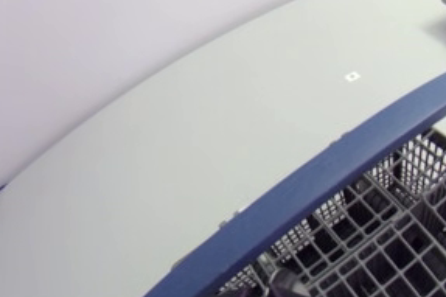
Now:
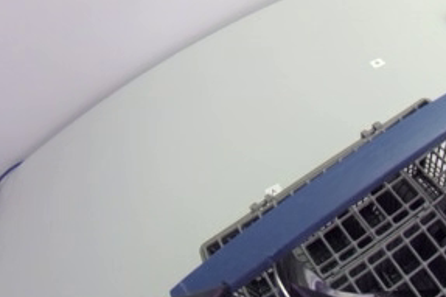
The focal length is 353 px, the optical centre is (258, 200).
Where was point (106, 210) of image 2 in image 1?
[85, 232]
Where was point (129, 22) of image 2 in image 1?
[107, 44]
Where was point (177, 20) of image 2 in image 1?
[155, 41]
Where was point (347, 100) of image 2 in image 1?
[321, 115]
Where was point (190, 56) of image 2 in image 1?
[167, 77]
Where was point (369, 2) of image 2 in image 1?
[344, 15]
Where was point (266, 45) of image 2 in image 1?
[242, 63]
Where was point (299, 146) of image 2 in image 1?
[273, 164]
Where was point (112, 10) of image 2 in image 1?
[90, 31]
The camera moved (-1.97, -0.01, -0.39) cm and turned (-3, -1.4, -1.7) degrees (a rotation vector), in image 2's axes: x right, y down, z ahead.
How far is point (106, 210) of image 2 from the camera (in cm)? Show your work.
Match in image 1: (85, 232)
Lens distortion: too large to triangulate
Depth by eye ≈ 48.3 cm
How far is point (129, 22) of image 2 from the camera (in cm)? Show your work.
Match in image 1: (107, 44)
Lens distortion: too large to triangulate
Depth by eye ≈ 53.7 cm
